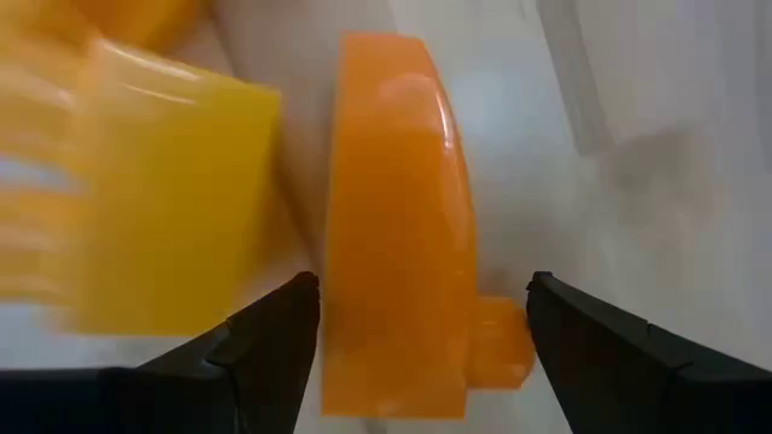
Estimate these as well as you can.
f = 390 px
How much left-right adjustment before the fingers are lined up with the yellow block @ column 169, row 192?
A) left: 2.5in
B) right: 2.5in
A)
Looking at this photo, what's the depth of the orange block @ column 398, row 289?
A) 2.2in
B) 7.1in
C) 3.9in
D) 1.2in
C)
Looking at the wrist feed, should the fingers be moved up or down to point at the yellow block @ column 169, row 192?
A) down
B) up
B)
Left/right offset of the orange block @ column 398, row 289 with respect to the end effector? Report lengths in inches.
left: 0.3in
